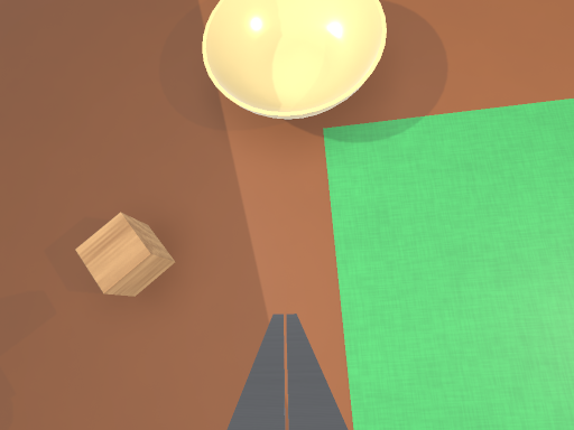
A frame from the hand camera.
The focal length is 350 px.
The sideways and vertical offset from the gripper's axis to the bowl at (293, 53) is 0.4 in to the right and 4.3 in up.
The straight-line distance between the gripper tips and the block is 6.3 in.
The along-axis distance from the fingertips to the bowl works out to 9.1 in.
Distance from the claw tips to the spot at (520, 232) is estimated at 8.1 in.
Getting the fingertips onto the spot at (428, 37) requires moving 4.8 in to the right, 4.7 in up and 8.9 in forward.
